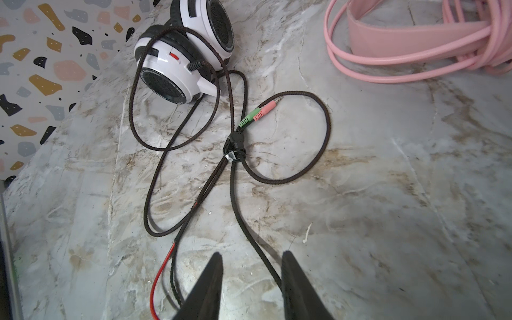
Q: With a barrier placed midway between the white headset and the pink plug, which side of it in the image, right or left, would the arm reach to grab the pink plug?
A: right
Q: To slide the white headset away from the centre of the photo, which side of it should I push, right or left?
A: right
